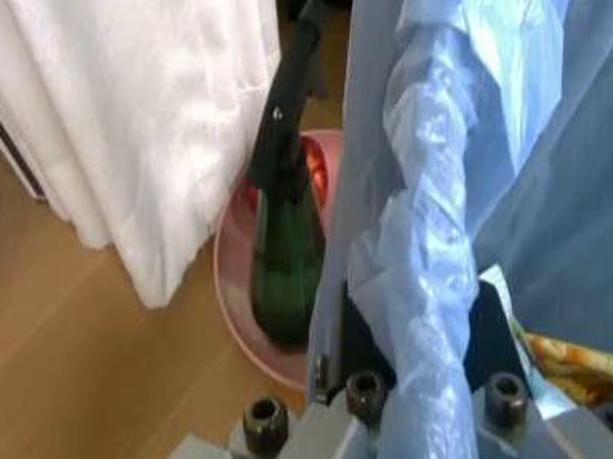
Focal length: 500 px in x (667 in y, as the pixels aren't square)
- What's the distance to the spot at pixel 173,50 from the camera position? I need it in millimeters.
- 361 mm
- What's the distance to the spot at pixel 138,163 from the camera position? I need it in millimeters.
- 386 mm
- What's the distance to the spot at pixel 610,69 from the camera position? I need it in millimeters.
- 178 mm
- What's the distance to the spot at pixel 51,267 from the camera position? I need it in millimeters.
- 502 mm
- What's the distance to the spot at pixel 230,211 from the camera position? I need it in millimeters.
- 495 mm
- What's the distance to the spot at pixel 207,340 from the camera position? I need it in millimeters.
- 468 mm
